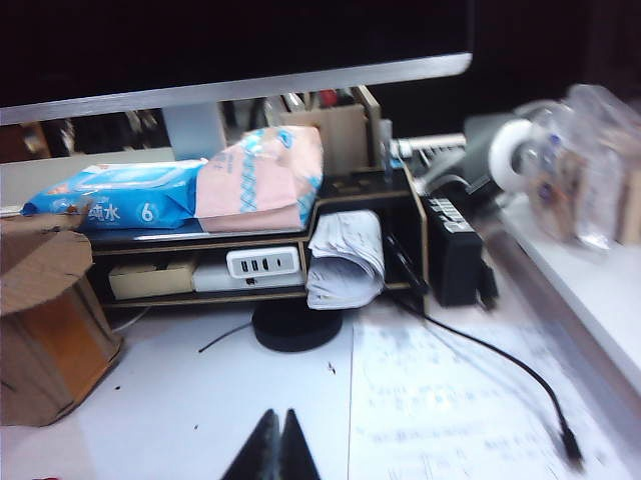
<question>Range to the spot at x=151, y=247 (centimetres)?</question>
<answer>48.6 cm.</answer>
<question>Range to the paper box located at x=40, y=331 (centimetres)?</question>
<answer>38.1 cm.</answer>
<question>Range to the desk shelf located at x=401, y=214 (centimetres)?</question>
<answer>57.5 cm.</answer>
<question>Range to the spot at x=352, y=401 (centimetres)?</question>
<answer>40.1 cm.</answer>
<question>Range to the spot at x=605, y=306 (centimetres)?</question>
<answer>40.3 cm.</answer>
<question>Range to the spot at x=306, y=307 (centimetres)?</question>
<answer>51.4 cm.</answer>
